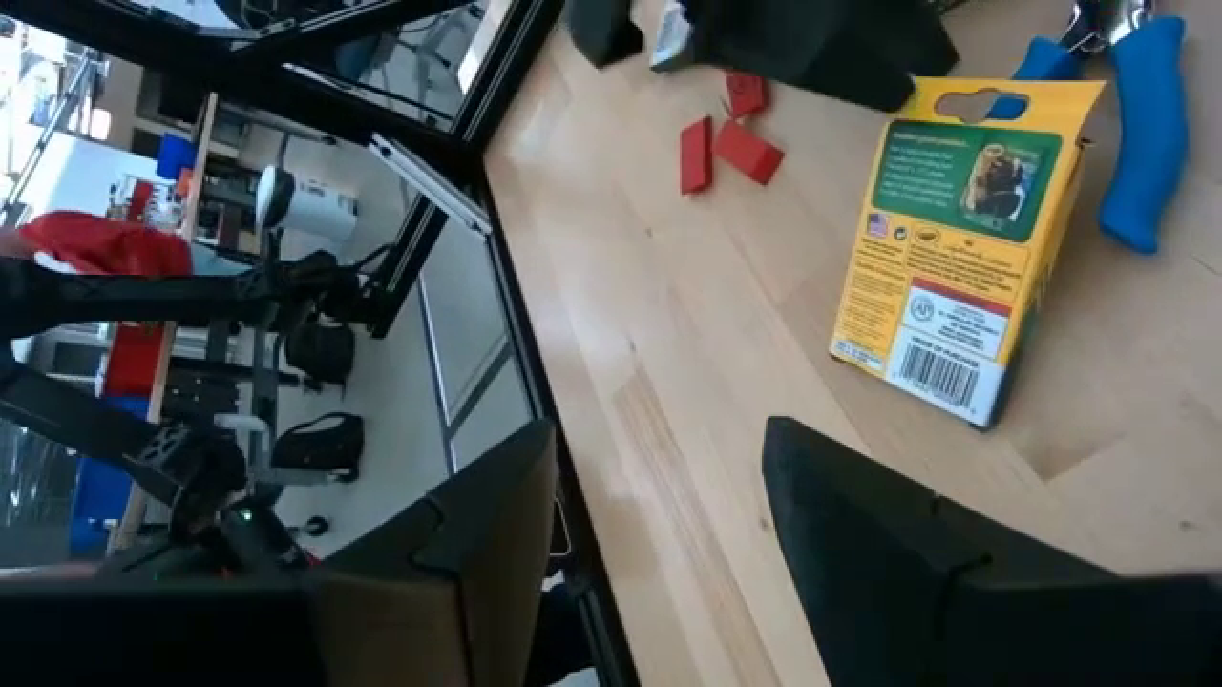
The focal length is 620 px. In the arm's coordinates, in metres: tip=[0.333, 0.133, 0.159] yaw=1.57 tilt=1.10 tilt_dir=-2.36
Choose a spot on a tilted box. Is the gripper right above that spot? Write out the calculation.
Tilted box: pixel (965, 249)
Going straight down, the gripper lands at: (1057, 492)
Gap right in the picture ≈ -0.002 m
Gap up in the picture ≈ 0.082 m
Picture right, in the arm's axes = (cos(yaw), sin(yaw)) = (cos(1.57), sin(1.57)) = (0.001, 1.000)
Picture up, in the arm's axes = (-sin(yaw), cos(yaw)) = (-1.000, 0.001)
Move = gap right × picture right + gap up × picture up = -0.002 × (0.001, 1.000) + 0.082 × (-1.000, 0.001) = (-0.082, -0.002) m
Target = tip + move = (0.333, 0.133) + (-0.082, -0.002) = (0.251, 0.131) m
Length of the move = √((-0.082)² + (-0.002)²) = 0.082 m
Lined up (within 0.02 m)? 0.082 ≥ 0.02, so no
